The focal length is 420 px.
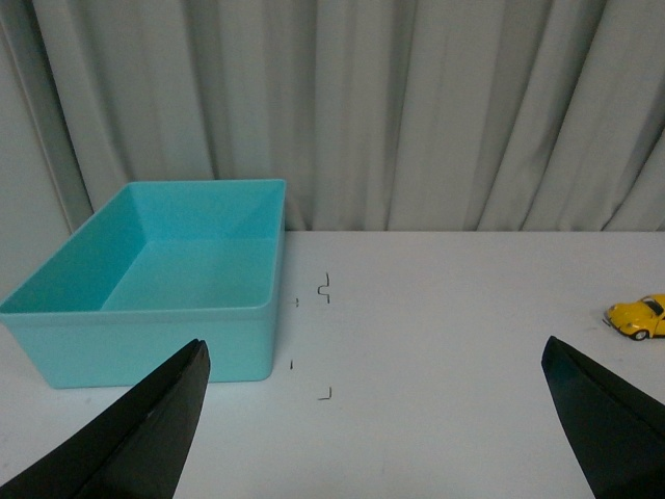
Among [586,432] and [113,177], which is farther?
[113,177]

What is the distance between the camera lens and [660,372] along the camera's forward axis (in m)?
0.443

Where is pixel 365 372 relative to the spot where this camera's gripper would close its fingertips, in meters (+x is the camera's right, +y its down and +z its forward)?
(0.026, 0.101, 0.331)

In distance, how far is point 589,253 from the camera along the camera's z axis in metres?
0.679

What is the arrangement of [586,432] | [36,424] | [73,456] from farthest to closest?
[36,424], [586,432], [73,456]

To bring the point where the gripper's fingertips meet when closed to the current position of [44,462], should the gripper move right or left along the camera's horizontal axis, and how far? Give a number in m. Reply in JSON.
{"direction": "left", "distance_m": 0.053}

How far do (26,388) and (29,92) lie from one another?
0.343 metres

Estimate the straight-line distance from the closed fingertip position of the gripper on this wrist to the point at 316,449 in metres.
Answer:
0.296

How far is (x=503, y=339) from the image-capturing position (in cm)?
48.9

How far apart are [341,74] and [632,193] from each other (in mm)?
478

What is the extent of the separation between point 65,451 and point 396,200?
1.858ft

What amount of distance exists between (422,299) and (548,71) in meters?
0.337

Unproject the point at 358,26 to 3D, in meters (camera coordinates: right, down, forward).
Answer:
(0.031, -0.267, 0.480)

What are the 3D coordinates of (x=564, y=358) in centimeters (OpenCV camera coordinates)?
(5.2, 2.3, 9.3)

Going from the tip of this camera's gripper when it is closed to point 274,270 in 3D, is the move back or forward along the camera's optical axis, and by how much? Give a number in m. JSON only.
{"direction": "forward", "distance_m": 0.303}

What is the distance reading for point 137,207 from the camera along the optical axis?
594 millimetres

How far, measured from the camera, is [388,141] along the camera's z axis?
56.7 centimetres

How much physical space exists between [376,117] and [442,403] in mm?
359

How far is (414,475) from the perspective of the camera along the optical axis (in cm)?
34.1

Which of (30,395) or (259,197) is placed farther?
(259,197)

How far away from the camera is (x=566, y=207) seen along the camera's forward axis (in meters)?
0.619

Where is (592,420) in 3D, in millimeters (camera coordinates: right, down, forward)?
(53, 34, 84)

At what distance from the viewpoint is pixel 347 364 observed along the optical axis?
0.442 m

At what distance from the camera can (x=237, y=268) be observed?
59.2cm

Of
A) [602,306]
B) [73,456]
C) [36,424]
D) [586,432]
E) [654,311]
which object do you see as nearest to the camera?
[73,456]

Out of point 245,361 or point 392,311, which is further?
point 392,311

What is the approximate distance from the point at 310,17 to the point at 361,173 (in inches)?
7.99
